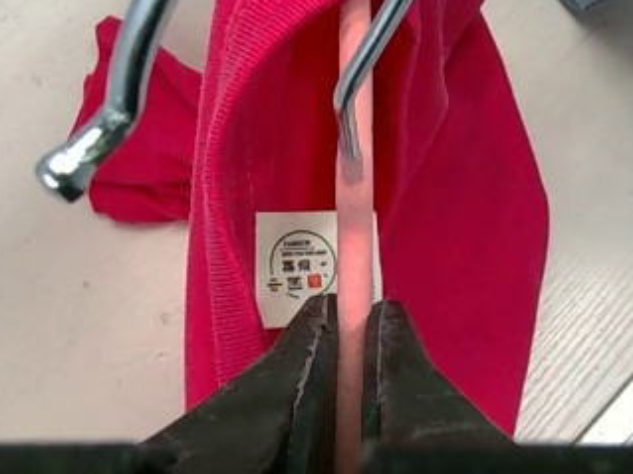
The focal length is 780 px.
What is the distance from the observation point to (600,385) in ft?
1.393

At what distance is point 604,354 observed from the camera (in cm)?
42.8

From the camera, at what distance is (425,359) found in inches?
4.27

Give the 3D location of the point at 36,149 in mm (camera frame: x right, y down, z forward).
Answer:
(-151, -48, 437)

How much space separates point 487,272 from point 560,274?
4.9cm

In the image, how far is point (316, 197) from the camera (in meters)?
0.160

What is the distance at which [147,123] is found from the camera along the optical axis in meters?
0.412

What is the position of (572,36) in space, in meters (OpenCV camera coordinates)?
(0.157, -0.123, 0.464)

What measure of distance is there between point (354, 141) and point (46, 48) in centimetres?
35.8

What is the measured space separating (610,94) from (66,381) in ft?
1.145

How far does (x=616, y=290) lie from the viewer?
1.427ft

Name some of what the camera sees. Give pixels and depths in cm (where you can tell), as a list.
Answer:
- small white label [296, 266]: 15.7 cm
- hanger [354, 112]

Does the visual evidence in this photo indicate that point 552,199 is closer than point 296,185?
No

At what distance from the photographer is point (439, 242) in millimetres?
414

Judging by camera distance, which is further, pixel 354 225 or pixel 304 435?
pixel 354 225

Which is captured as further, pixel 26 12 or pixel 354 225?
pixel 26 12

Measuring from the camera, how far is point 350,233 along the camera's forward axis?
137 millimetres

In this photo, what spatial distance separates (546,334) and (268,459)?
1.247 feet
